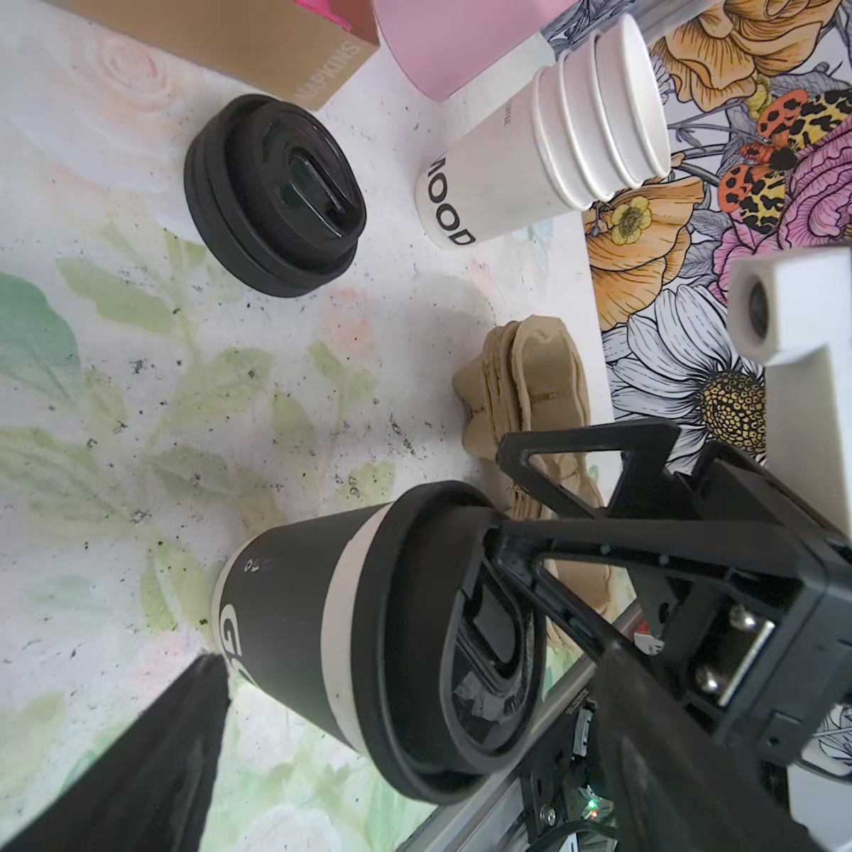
Q1. Is the direct distance between the black lid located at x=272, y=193 and the gripper's fingertips at most 0.5 meters?
A1. Yes

Q2. Quick check: is the end effector to the left of the white paper cup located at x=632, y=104?
A2. Yes

Q3. Gripper should back off from the white paper cup. Down or up in the image?
A3. Down

Q4. would the gripper's fingertips end up beyond the white paper cup after going 0.5 meters forward?
A4. Yes

